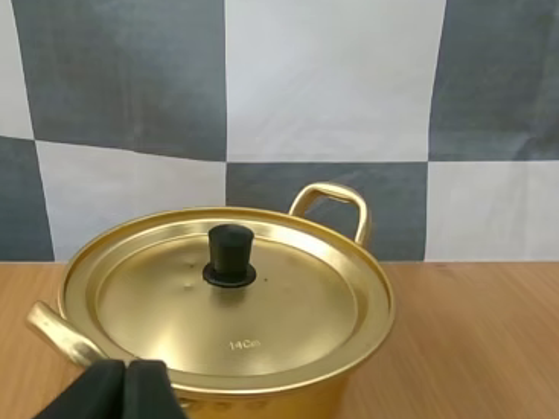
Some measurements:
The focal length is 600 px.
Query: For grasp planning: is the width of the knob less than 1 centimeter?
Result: No.
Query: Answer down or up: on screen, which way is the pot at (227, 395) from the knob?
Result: down
